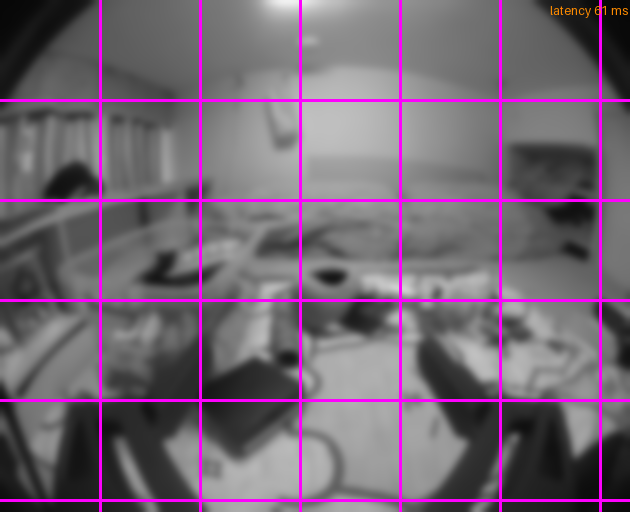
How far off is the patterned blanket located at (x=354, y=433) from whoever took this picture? 24.0 cm or so.
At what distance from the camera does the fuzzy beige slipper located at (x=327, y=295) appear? Its depth is about 42.7 cm.
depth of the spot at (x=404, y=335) About 42.8 cm from the camera.
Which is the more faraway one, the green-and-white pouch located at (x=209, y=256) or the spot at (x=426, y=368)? That would be the green-and-white pouch located at (x=209, y=256).
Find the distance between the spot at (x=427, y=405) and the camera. 26.5 cm.
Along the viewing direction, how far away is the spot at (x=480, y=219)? It's roughly 88.3 cm from the lens.
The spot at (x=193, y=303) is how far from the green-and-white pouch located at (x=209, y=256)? Best guess: 20.4 cm.
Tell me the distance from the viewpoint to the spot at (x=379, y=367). The spot at (x=379, y=367) sits about 35.1 cm away.
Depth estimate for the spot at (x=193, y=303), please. That's 20.2 cm.
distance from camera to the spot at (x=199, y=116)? It's roughly 111.0 cm from the lens.
